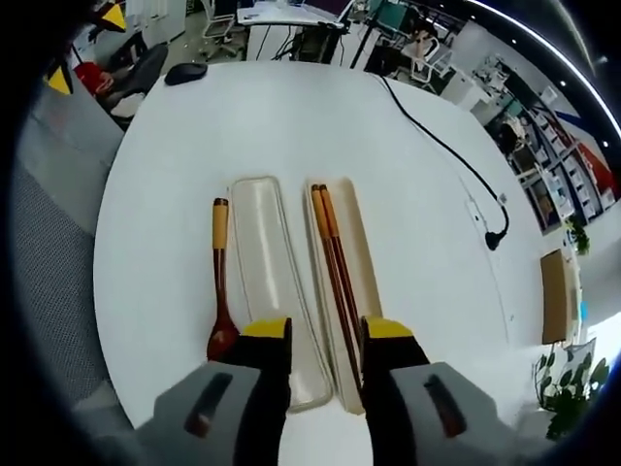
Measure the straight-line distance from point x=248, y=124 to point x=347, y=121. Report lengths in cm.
16.1 centimetres.
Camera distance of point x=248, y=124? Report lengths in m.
0.252 metres.
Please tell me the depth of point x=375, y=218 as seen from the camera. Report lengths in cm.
23.9 centimetres.
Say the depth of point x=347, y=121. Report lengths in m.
0.311 metres.
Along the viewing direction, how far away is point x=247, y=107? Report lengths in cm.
26.9 centimetres.
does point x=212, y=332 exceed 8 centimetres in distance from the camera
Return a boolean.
True
